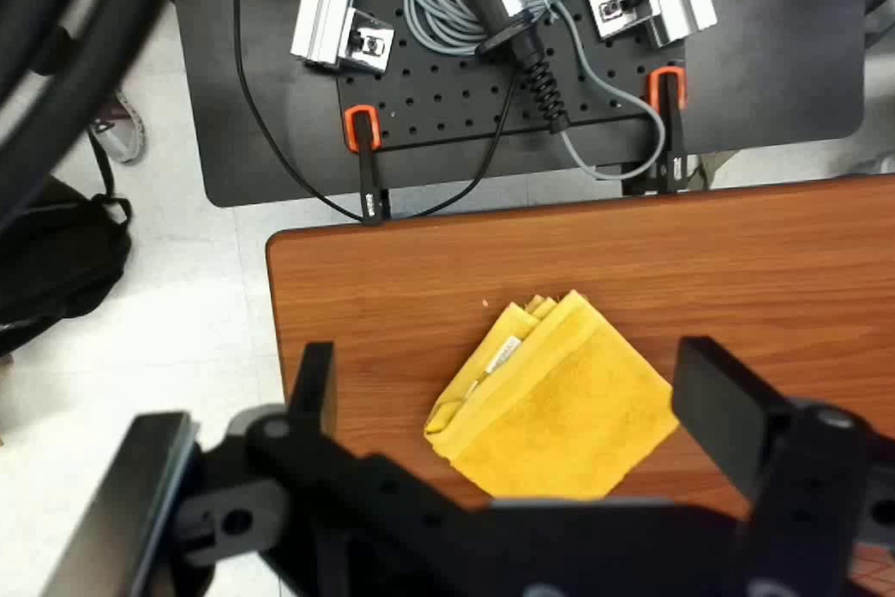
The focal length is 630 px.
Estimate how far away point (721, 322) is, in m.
0.559
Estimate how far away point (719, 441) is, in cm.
14.0
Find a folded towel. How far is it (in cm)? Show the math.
Location: (563, 407)
Edge pixels: (475, 484), (622, 336)
Apparent span = sqrt((622 - 475)^2 + (484 - 336)^2) = 209 px
Physical span: about 18.8 cm
Distance from the camera = focal length * physical span / apparent span = 630 * 18.8 / 209 = 56.7 cm
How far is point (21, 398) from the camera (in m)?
1.441
